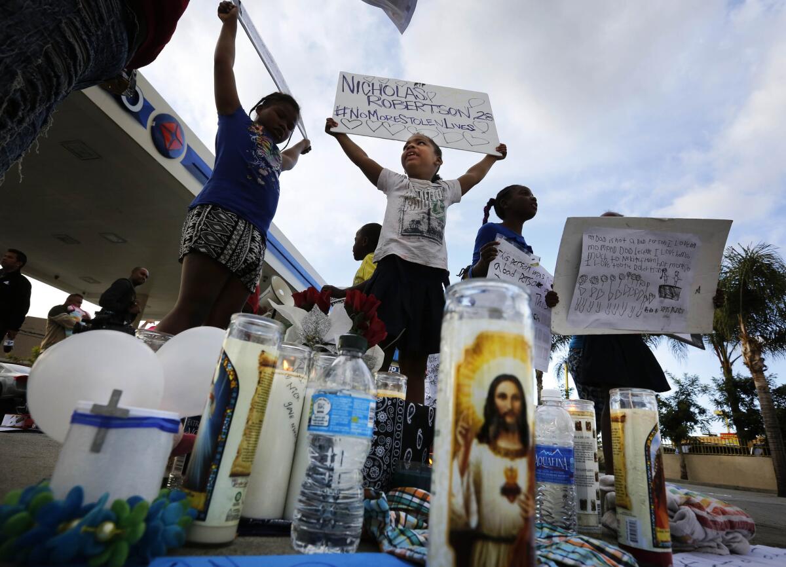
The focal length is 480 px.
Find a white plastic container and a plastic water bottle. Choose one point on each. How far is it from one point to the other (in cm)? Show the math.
White plastic container: pixel (116, 453), depth ≈ 36.3 cm
Plastic water bottle: pixel (337, 454), depth ≈ 48.5 cm
Gap in the image plane ≈ 15.7 cm
Depth gap = 48.5 − 36.3 = 12.2 cm
Straight-line distance = √(gap in the image plane² + depth gap²) = √(15.7² + 12.2²) = 19.9 cm
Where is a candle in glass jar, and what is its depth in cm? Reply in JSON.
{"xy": [279, 435], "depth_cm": 49.3}
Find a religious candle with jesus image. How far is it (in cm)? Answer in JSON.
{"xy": [232, 426], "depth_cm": 42.6}
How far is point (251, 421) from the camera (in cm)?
43.7
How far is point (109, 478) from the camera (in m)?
0.357
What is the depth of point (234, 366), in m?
0.437
